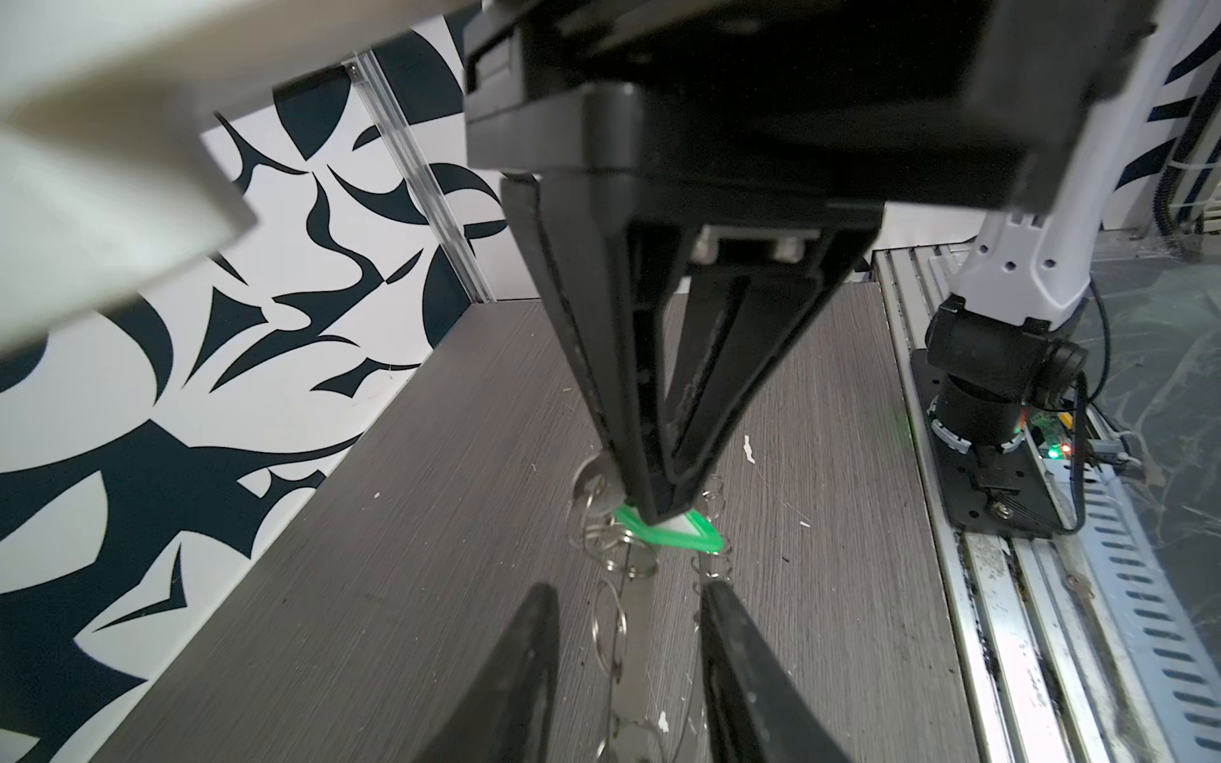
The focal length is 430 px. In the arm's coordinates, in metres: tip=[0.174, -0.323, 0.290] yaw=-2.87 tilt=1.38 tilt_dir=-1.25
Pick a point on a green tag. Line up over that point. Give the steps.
Green tag: pixel (689, 531)
Where the gripper would land: below the image
Offset right in the image: about 0.015 m
Offset up in the image: about 0.025 m
Image right, in the arm's axes = (cos(yaw), sin(yaw)) = (cos(-2.87), sin(-2.87)) = (-0.963, -0.268)
Image up, in the arm's axes = (-sin(yaw), cos(yaw)) = (0.268, -0.963)
Move = offset right * image right + offset up * image up = 0.015 * (-0.963, -0.268) + 0.025 * (0.268, -0.963) = (-0.008, -0.028) m
New position = tip + move = (0.174, -0.323) + (-0.008, -0.028) = (0.166, -0.351) m
Distance to move = sqrt((-0.008)^2 + (-0.028)^2) = 0.029 m
Lined up already (within 0.02 m)? 0.029 >= 0.02, so no
